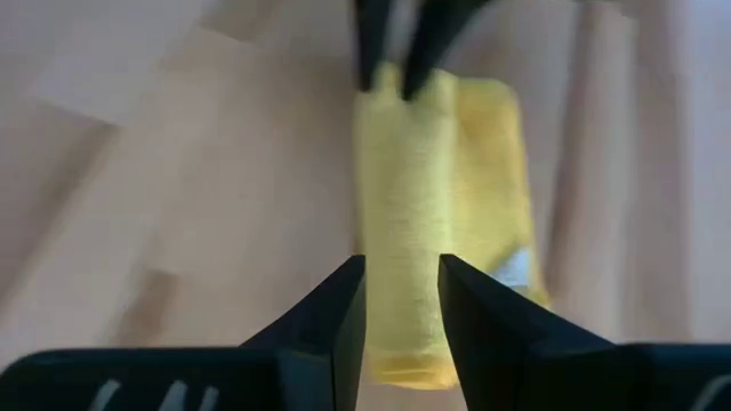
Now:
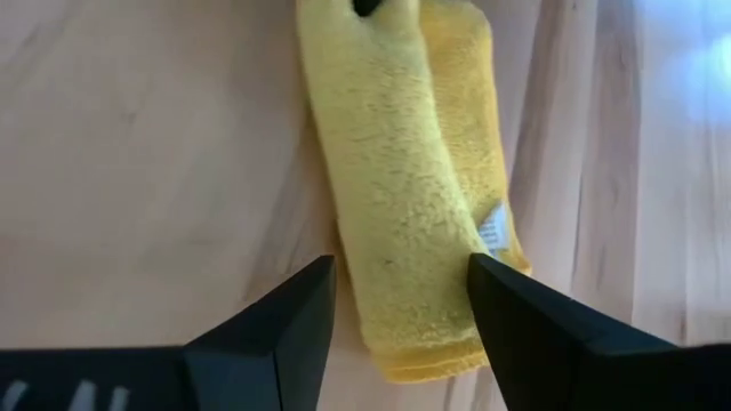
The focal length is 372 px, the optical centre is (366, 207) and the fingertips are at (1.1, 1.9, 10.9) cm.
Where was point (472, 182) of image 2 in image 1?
[496, 228]
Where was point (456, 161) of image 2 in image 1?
[482, 212]
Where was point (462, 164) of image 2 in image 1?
[488, 215]
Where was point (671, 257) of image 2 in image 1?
out of view
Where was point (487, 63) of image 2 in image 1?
[512, 128]
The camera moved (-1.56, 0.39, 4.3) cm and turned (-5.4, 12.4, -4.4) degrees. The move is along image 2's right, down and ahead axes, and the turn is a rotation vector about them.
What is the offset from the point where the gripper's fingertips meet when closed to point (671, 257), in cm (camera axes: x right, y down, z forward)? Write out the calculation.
In image 1: out of view, so can't triangulate
Depth by eye ~ 20.9 cm
Right of the camera ~ 17.4 cm
Down from the camera ~ 2.9 cm
Offset = (right, down, depth) - fingertips = (17.4, 2.9, 20.9) - (1.1, 1.9, 10.9) = (16.3, 1.0, 10.0) cm
Would closing now pinch that exact spot? no
